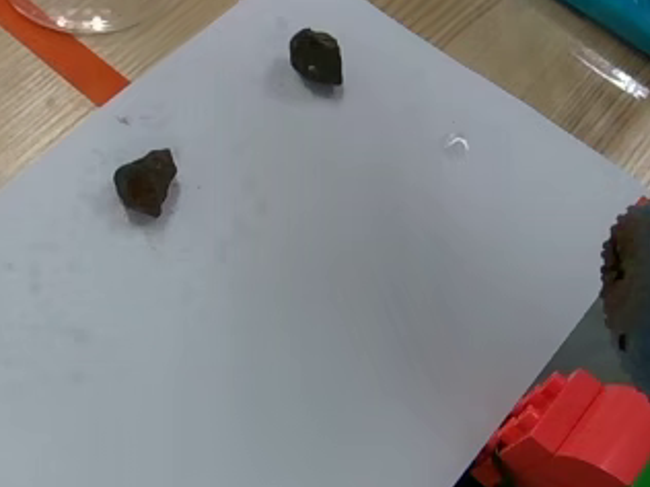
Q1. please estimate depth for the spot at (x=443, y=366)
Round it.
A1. 32 centimetres

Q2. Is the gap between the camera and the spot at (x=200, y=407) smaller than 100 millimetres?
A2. No

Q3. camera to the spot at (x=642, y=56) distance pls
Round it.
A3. 41 centimetres

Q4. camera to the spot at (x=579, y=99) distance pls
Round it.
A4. 39 centimetres

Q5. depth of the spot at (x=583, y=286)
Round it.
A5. 34 centimetres

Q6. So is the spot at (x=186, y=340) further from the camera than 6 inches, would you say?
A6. Yes

